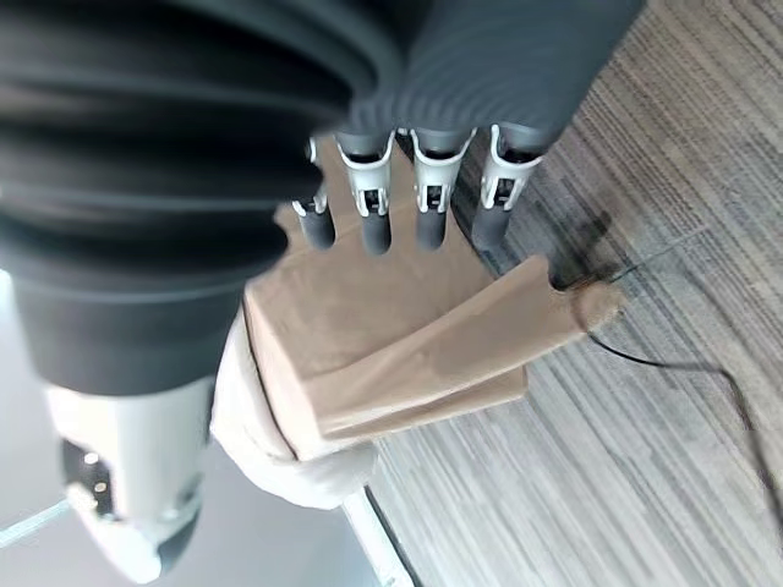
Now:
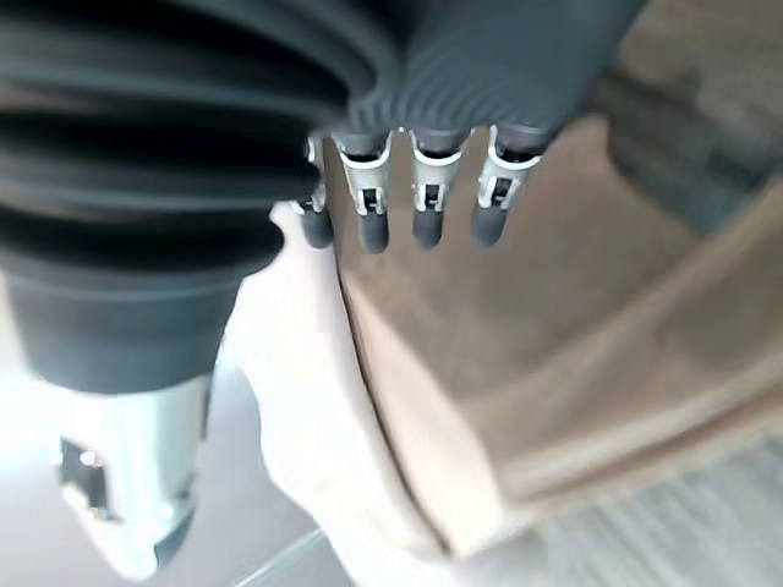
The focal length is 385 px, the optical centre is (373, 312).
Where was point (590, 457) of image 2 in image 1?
[376, 416]
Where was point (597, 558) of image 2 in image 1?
[421, 459]
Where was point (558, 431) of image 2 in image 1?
[358, 402]
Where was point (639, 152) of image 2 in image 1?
hidden
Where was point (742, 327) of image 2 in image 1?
[478, 352]
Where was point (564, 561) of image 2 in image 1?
[401, 460]
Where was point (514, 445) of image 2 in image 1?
[331, 408]
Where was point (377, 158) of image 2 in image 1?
on the gripper
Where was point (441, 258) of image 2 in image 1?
[309, 281]
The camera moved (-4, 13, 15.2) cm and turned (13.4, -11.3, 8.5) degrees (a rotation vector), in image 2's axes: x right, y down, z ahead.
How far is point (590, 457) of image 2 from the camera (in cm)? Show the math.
In image 1: (376, 416)
Lens distortion: small
Corrected for the turn = (376, 416) rotated by (-13.4, 11.3, -8.5) degrees = (482, 518)
Parallax in x = 482 - 590 = -108 px
Pixels from centre = 482 - 373 = 109 px
Depth = (focal length × move right - pixels from centre × move ahead) / parallax = (385 × (-4) - 109 × 15.2) / (-108) = (-1540 - 1656.8) / (-108) = -3196.8 / (-108) = 29.6 cm
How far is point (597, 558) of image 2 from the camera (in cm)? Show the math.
In image 1: (421, 459)
Lens distortion: small
Corrected for the turn = (421, 459) rotated by (-13.4, 11.3, -8.5) degrees = (547, 570)
Parallax in x = 547 - 597 = -50 px
Pixels from centre = 547 - 373 = 174 px
Depth = (focal length × move right - pixels from centre × move ahead) / parallax = (385 × (-4) - 174 × 15.2) / (-50) = (-1540 - 2644.8) / (-50) = -4184.8 / (-50) = 83.7 cm
